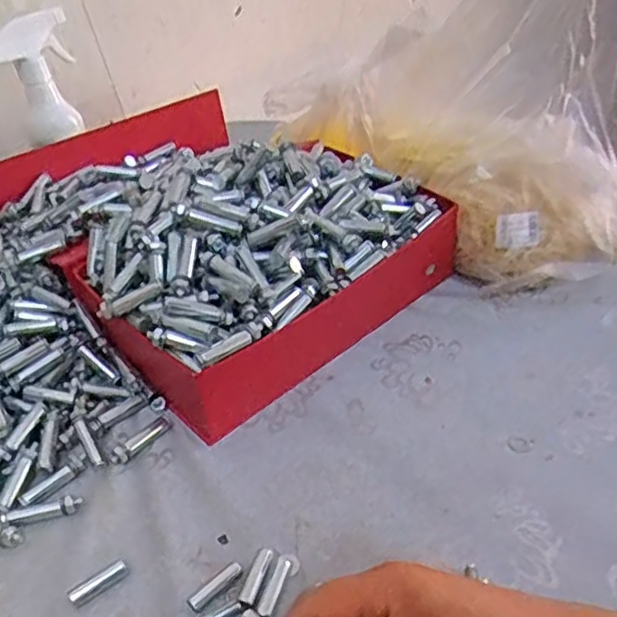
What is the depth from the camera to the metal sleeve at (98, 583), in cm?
41.9
